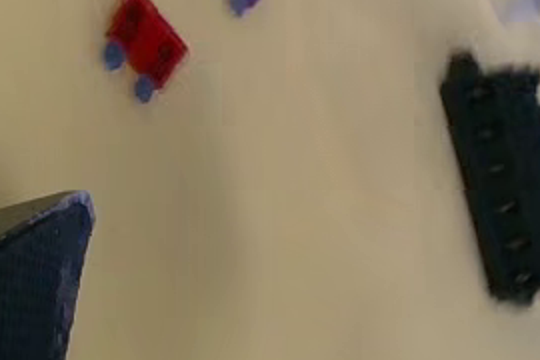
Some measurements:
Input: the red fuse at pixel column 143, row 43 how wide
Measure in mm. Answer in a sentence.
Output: The estimated width of the red fuse at pixel column 143, row 43 is 18 mm.
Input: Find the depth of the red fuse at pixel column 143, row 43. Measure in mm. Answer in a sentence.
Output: The distance between the camera and the red fuse at pixel column 143, row 43 comes out to 162 mm.
